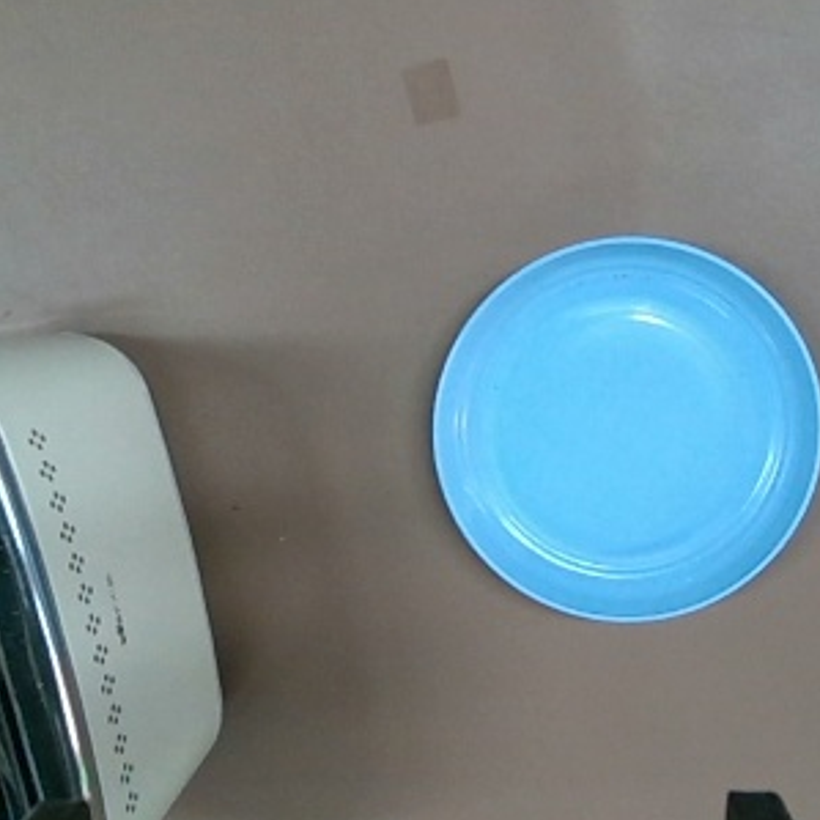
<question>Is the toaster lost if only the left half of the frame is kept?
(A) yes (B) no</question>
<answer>(B)</answer>
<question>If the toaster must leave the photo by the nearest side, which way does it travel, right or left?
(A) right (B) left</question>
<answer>(B)</answer>
